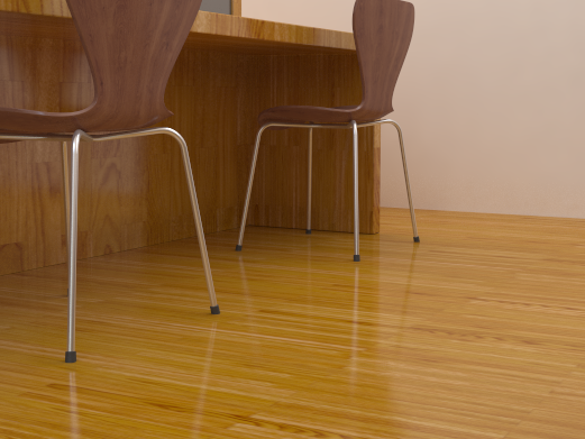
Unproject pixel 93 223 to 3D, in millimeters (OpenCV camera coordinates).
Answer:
(-518, 11, 2609)

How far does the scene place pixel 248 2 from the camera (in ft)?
13.4

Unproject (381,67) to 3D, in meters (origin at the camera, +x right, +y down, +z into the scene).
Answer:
(0.24, -0.41, 2.66)

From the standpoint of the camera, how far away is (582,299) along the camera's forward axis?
207 cm

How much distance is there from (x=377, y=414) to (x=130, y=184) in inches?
61.9

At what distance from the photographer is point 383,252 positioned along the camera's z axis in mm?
2714

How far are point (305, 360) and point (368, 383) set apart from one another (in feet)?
0.51

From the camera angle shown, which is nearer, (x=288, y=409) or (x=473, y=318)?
(x=288, y=409)

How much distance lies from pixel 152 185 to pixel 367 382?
1.49 meters

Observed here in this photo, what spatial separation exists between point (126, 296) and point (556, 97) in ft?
6.58

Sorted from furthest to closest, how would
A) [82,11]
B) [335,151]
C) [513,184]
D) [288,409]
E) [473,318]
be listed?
[513,184]
[335,151]
[473,318]
[82,11]
[288,409]

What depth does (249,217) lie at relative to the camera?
328 cm

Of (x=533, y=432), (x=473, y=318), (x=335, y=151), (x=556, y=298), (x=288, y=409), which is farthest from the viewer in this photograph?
(x=335, y=151)

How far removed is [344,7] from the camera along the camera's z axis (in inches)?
153

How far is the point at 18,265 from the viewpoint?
2383 mm

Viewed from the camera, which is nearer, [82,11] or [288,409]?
[288,409]

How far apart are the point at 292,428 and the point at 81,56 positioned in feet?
5.05

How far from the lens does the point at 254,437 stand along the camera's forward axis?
48.0 inches

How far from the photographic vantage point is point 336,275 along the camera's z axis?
2.34m

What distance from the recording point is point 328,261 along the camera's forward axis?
2.56m

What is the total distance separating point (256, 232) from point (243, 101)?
1.44 ft

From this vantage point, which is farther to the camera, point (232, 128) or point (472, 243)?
point (232, 128)

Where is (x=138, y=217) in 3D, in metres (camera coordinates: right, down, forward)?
(-0.43, -0.01, 2.77)
